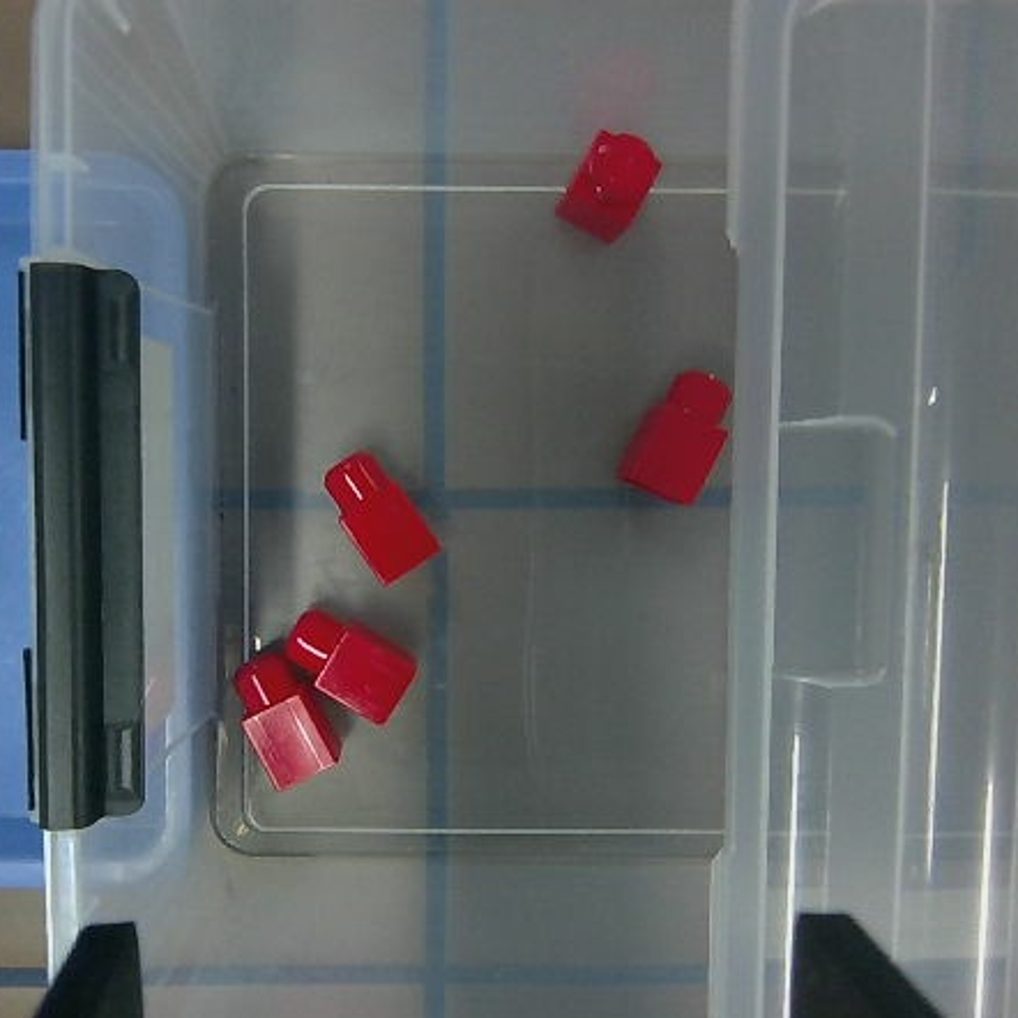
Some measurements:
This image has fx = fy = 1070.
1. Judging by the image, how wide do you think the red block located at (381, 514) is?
roughly 3.2 cm
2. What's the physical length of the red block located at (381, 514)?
roughly 6.0 cm
